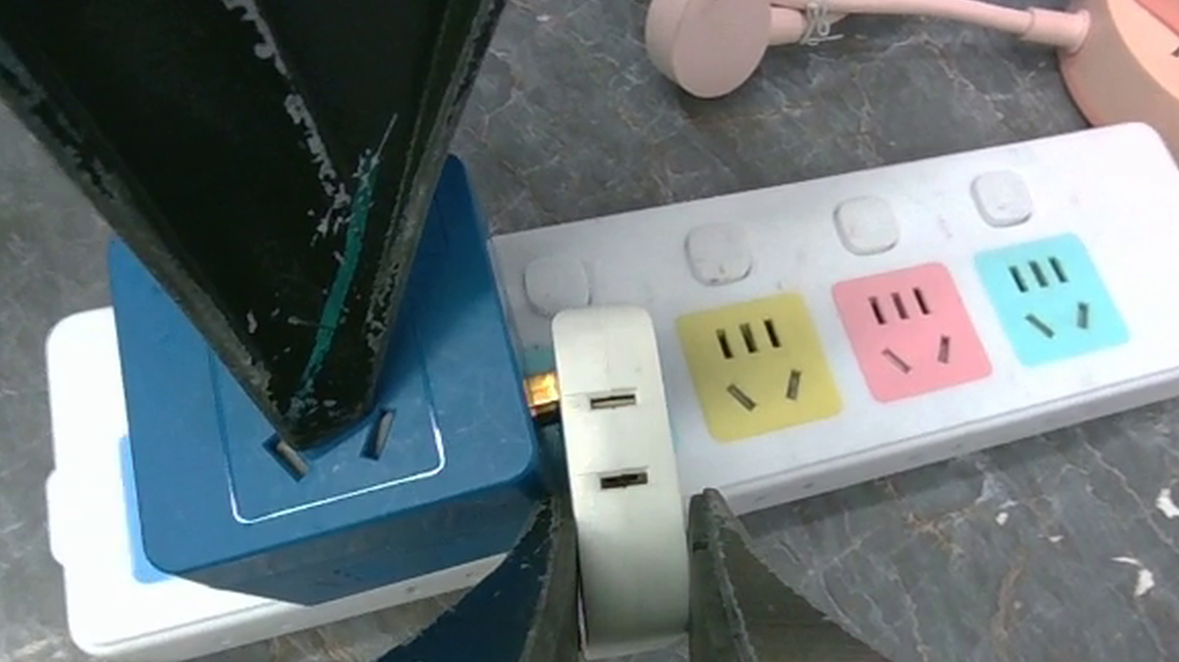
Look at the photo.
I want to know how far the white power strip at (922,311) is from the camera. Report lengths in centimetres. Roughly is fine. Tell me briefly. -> Approximately 22 cm.
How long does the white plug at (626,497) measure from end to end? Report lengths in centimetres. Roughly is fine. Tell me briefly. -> Somewhere around 5 cm.
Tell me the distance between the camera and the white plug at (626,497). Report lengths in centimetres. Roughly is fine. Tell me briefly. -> Depth: 13 cm.
